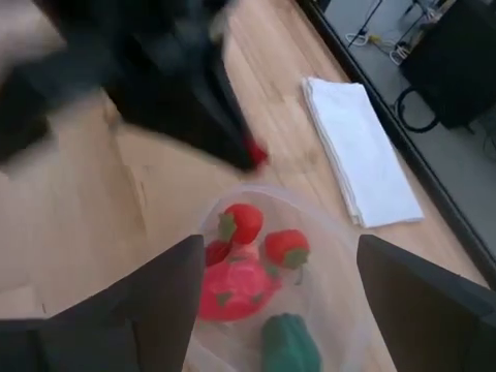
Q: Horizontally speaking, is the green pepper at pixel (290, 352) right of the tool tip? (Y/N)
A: Y
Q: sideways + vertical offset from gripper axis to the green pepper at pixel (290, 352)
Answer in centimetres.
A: Right 1.6 centimetres / down 14.8 centimetres
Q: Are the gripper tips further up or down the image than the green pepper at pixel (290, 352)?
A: Up
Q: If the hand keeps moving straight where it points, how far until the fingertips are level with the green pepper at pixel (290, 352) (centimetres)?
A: Around 9.4 centimetres
